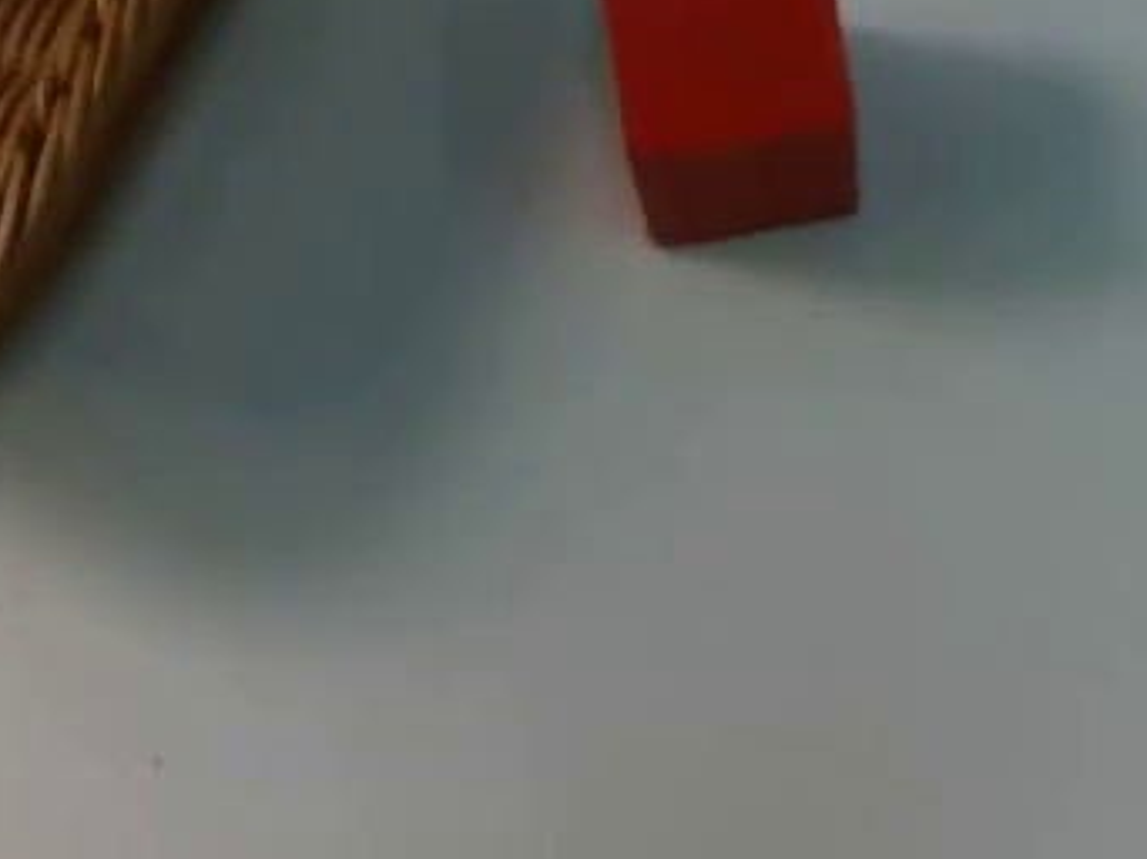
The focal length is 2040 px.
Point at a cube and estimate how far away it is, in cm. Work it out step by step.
Location: (729, 75)
Endpoints: (617, 103), (848, 61)
Size in the image = sqrt((848 - 617)^2 + (103 - 61)^2) = 235 px
Actual size: about 4.8 cm
Depth = focal length * actual size / size in the image = 2040 * 4.8 / 235 = 41.7 cm
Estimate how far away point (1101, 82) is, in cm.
46.7
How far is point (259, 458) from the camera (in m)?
0.454
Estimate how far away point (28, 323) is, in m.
0.469
